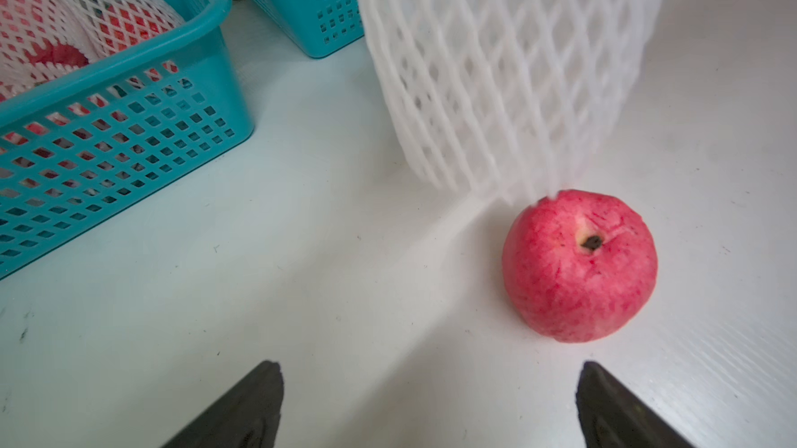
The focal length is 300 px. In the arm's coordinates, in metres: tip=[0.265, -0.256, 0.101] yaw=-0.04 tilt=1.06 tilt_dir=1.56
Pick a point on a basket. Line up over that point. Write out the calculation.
Basket: pixel (121, 126)
Spot straight below the gripper: (436, 395)
Offset right in the picture: about -0.201 m
Offset up in the picture: about 0.138 m
Picture right, in the arm's axes = (cos(yaw), sin(yaw)) = (cos(-0.04), sin(-0.04)) = (0.999, -0.040)
Picture up, in the arm's axes = (-sin(yaw), cos(yaw)) = (0.040, 0.999)
Move = offset right * picture right + offset up * picture up = -0.201 * (0.999, -0.040) + 0.138 * (0.040, 0.999) = (-0.195, 0.146) m
New position = tip + move = (0.265, -0.256) + (-0.195, 0.146) = (0.070, -0.110) m
Length of the move = sqrt((-0.195)^2 + 0.146^2) = 0.244 m
Lined up before moving (within 0.02 m)? 0.244 >= 0.02, so no
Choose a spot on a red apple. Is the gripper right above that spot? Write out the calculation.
Red apple: pixel (579, 249)
Spot straight below the gripper: (436, 395)
Offset right in the picture: about 0.070 m
Offset up in the picture: about 0.052 m
Picture right, in the arm's axes = (cos(yaw), sin(yaw)) = (cos(-0.04), sin(-0.04)) = (0.999, -0.040)
Picture up, in the arm's axes = (-sin(yaw), cos(yaw)) = (0.040, 0.999)
Move = offset right * picture right + offset up * picture up = 0.070 * (0.999, -0.040) + 0.052 * (0.040, 0.999) = (0.072, 0.049) m
New position = tip + move = (0.265, -0.256) + (0.072, 0.049) = (0.337, -0.207) m
Length of the move = sqrt(0.072^2 + 0.049^2) = 0.087 m
Lined up (within 0.02 m)? 0.087 >= 0.02, so no
